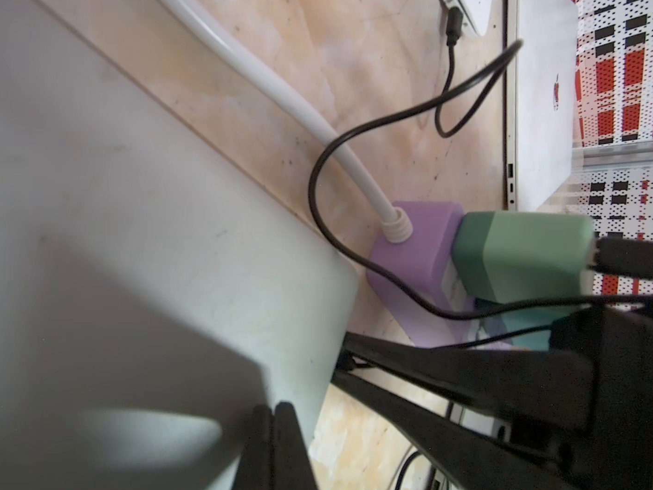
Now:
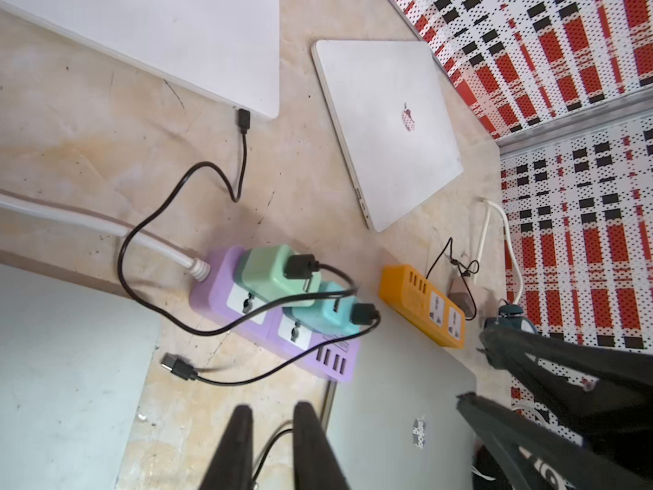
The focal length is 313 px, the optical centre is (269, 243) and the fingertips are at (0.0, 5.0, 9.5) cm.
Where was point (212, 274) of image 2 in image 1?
[418, 237]
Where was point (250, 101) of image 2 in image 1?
out of view
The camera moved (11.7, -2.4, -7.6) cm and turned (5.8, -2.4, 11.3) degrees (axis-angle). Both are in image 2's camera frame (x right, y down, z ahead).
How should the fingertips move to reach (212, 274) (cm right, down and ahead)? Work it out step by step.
In image 1: (418, 237)
Lens distortion: small
Without the rotation = (418, 237) rotated by (-5.8, 2.4, -11.3) degrees = (433, 238)
Shift in x = 433 - 212 = 221 px
Pixels from centre = 433 - 269 = 164 px
Depth = (focal length * move right - pixels from centre * move ahead) / shift = (313 * 11.7 - 164 * (-7.6)) / 221 = (3662.1 - (-1246.4)) / 221 = 4908.5 / 221 = 22.2 cm
Right of the camera = (x - centre x) * depth / focal length = (212 - 269) * 22.2 / 313 = -4.0 cm
Down from the camera = (y - centre y) * depth / focal length = (274 - 243) * 22.2 / 313 = 2.2 cm
From the fingertips = (right, down, depth) - fingertips = (-4.0, 2.2, 22.2) - (0.0, 5.0, 9.5) = (-4.0, -2.8, 12.7) cm
Between the fingers? no
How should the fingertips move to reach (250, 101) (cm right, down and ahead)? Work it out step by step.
In image 1: out of view, so can't triangulate
Estimated depth ≈ 27.3 cm
Right of the camera ≈ -1.6 cm
Down from the camera ≈ -11.6 cm
From the fingertips = (right, down, depth) - fingertips = (-1.6, -11.6, 27.3) - (0.0, 5.0, 9.5) = (-1.6, -16.6, 17.8) cm
Between the fingers? no
